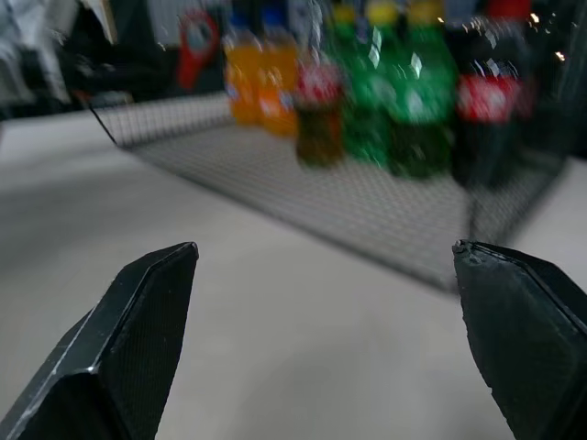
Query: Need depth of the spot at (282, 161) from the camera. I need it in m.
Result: It's about 0.430 meters away.
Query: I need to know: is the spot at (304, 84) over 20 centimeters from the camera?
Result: Yes.
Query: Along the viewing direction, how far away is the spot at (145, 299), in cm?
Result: Around 6.8 centimeters.
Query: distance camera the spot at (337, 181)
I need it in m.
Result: 0.374 meters or so.
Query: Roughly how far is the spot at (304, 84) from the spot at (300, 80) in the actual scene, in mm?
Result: It's about 6 millimeters.
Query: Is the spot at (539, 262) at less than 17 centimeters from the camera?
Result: Yes.
